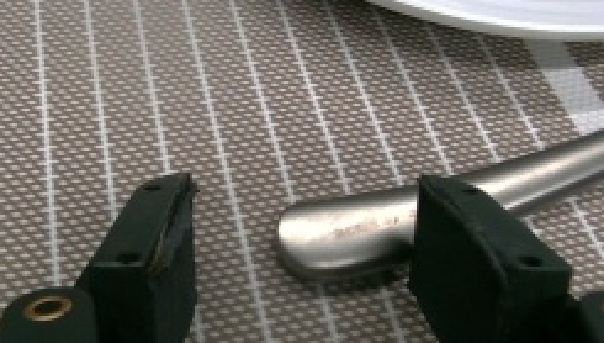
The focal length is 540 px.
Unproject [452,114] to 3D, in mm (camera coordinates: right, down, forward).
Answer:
(37, -14, 139)

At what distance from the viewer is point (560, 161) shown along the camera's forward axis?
0.13m

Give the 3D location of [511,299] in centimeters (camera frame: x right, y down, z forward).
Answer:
(2.6, 1.6, 7.0)

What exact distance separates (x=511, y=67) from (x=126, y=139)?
10.2 centimetres

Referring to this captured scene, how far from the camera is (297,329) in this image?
10.7 centimetres

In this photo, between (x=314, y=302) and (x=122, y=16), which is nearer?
(x=314, y=302)

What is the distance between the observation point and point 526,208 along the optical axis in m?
0.11

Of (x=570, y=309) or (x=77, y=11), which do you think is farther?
(x=77, y=11)

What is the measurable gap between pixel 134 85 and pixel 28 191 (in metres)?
0.04

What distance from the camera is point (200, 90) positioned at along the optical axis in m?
0.13

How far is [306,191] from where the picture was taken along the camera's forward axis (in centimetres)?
12.2

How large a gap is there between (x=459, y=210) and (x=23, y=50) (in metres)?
0.11

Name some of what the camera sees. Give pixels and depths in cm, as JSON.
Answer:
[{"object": "table knife", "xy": [356, 230], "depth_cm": 9.7}]

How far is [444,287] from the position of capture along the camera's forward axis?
0.09m

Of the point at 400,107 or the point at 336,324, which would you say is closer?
the point at 336,324

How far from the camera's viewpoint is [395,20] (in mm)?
152

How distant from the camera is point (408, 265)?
0.10 m

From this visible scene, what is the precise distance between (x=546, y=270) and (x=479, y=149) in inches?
2.71
